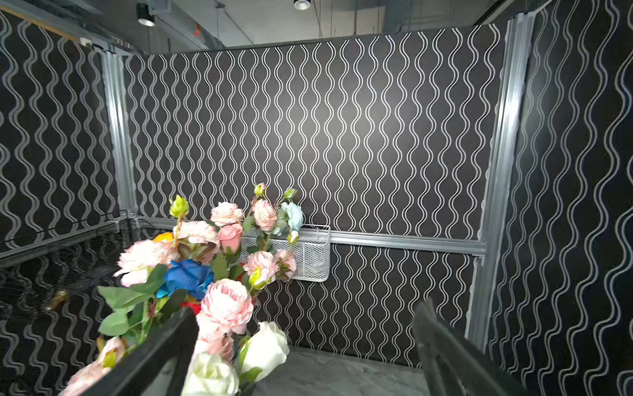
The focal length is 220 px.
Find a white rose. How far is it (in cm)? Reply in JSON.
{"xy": [267, 352], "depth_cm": 24.3}
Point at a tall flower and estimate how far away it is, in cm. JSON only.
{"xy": [148, 253], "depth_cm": 29.9}
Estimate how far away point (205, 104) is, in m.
0.756
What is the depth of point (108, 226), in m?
0.767
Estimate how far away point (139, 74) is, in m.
0.772
